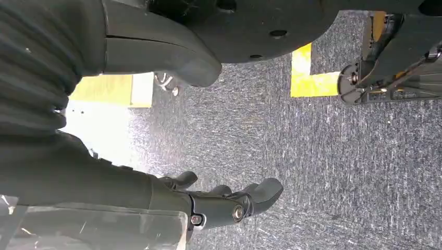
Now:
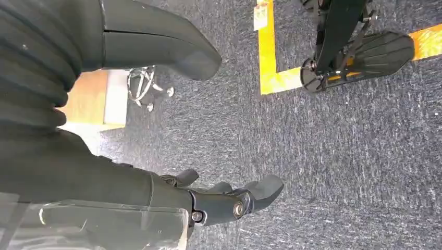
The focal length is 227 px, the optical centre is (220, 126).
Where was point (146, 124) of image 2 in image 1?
[171, 108]
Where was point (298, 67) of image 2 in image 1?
[336, 73]
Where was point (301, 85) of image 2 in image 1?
[336, 94]
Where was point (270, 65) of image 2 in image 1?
[304, 65]
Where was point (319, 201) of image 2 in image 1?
[343, 220]
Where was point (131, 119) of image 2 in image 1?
[157, 100]
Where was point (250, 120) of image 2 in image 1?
[277, 122]
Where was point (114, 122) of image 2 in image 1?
[140, 103]
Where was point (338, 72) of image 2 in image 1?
[383, 90]
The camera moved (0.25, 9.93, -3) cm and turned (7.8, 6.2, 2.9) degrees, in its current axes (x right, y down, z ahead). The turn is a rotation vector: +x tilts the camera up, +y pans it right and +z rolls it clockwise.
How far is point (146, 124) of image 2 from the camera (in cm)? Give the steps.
Match in image 1: (171, 108)
Lens distortion: small
Corrected for the turn = (171, 108) rotated by (-7.8, -6.2, -2.9) degrees = (145, 142)
Disparity in y = 142 - 124 = 18 px
Pixels from centre = 142 - 126 = 16 px
Depth = (focal length · move down - pixels from centre · move ahead) / disparity = (227 · 9.93 - 16 · (-3)) / 18 = (2254.11 - (-48)) / 18 = 2302.11 / 18 = 127.9 cm
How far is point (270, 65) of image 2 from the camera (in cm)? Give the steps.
Match in image 1: (304, 65)
Lens distortion: small
Corrected for the turn = (304, 65) rotated by (-7.8, -6.2, -2.9) degrees = (273, 95)
Disparity in y = 95 - 65 = 30 px
Pixels from centre = 95 - 126 = -31 px
Depth = (focal length · move down - pixels from centre · move ahead) / disparity = (227 · 9.93 - (-31) · (-3)) / 30 = (2254.11 - 93) / 30 = 2161.11 / 30 = 72.0 cm
